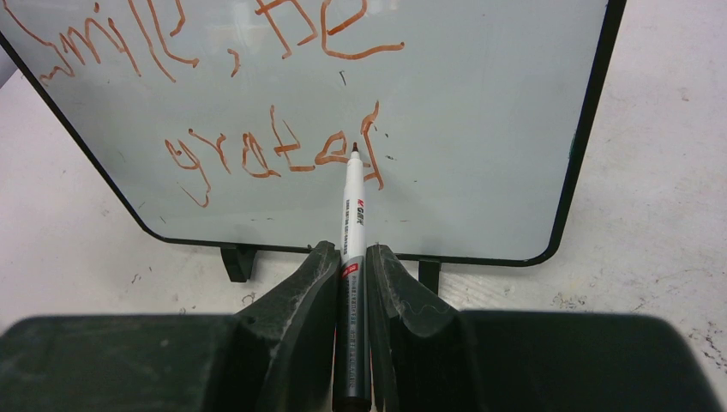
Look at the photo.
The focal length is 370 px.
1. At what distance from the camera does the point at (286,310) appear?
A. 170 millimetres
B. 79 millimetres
B
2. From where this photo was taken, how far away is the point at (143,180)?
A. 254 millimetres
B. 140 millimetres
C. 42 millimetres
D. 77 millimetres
A
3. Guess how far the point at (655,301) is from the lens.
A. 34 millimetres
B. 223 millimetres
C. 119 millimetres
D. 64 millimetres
B
